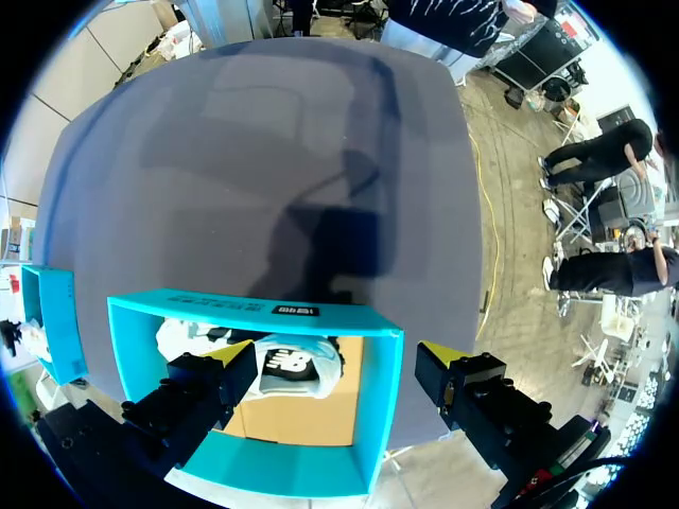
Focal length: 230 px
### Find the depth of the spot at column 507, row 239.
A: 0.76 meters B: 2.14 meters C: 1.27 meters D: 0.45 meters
C

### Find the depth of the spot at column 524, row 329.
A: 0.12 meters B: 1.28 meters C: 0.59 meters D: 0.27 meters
B

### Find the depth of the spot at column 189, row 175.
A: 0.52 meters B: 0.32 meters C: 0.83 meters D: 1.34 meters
B

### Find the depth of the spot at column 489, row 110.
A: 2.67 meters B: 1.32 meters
B

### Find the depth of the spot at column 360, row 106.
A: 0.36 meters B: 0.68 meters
A

